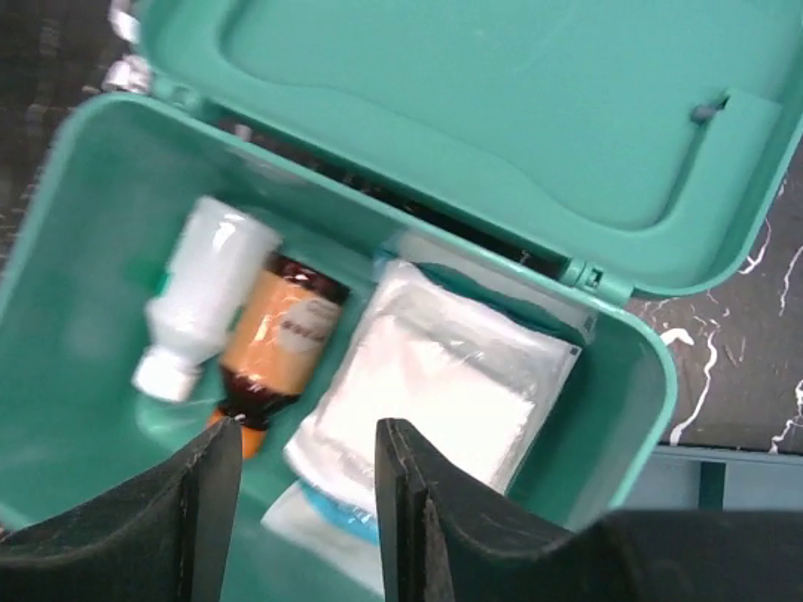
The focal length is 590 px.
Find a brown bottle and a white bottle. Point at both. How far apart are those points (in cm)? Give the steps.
Brown bottle: pixel (293, 311), depth ≈ 26.6 cm
White bottle: pixel (223, 248), depth ≈ 27.4 cm
Gap across the image ≈ 4.5 cm
Depth gap = 27.4 - 26.6 = 0.8 cm
Distance = √(gap across the image² + depth gap²) = √(4.5² + 0.8²) = 4.6 cm
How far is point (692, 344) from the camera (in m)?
0.276
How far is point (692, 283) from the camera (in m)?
0.174
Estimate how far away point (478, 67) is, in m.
0.216
